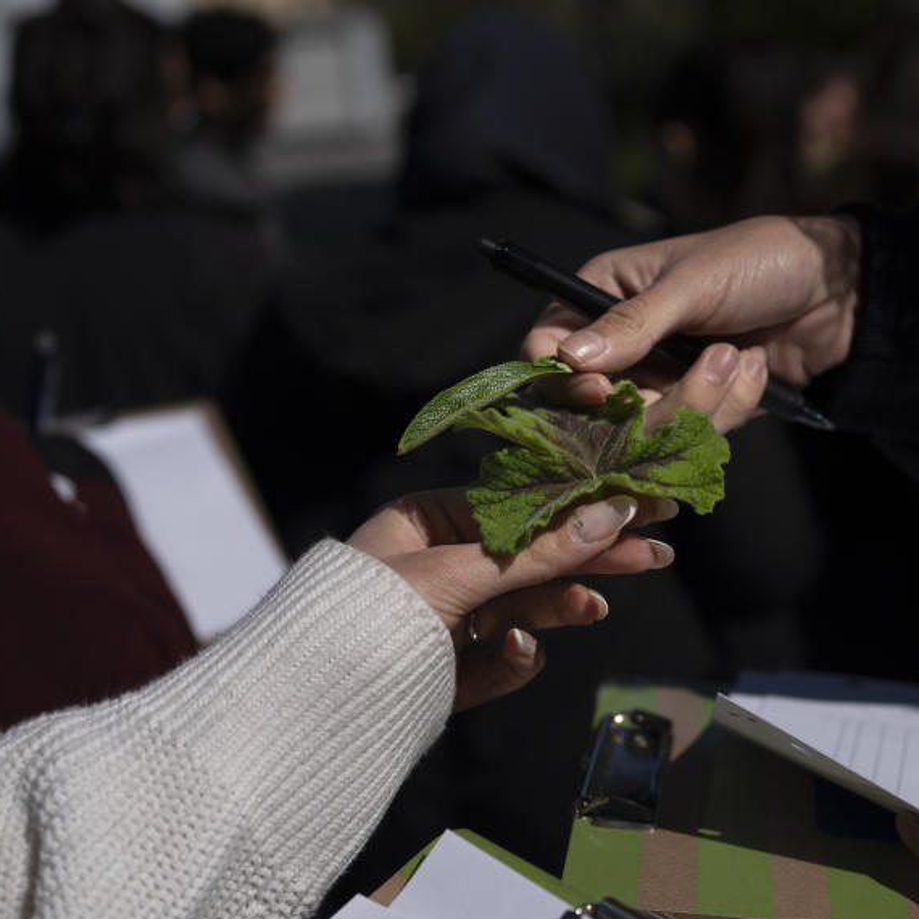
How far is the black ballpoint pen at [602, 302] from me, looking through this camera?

20.1 inches

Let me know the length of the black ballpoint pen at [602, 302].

5.8 inches

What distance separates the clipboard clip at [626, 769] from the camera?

18.4 inches

